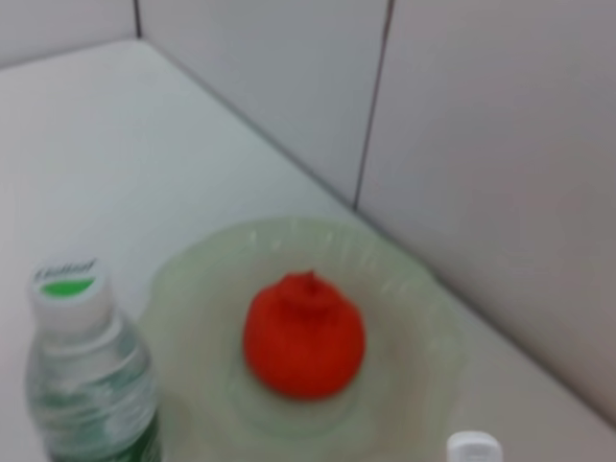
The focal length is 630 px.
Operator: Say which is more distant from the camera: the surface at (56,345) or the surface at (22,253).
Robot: the surface at (22,253)
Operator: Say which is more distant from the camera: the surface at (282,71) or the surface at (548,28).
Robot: the surface at (282,71)
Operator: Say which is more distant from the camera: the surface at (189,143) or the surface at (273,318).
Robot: the surface at (189,143)
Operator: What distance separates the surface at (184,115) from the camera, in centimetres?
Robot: approximately 68.3cm
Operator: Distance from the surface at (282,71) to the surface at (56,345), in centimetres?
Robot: approximately 37.9cm
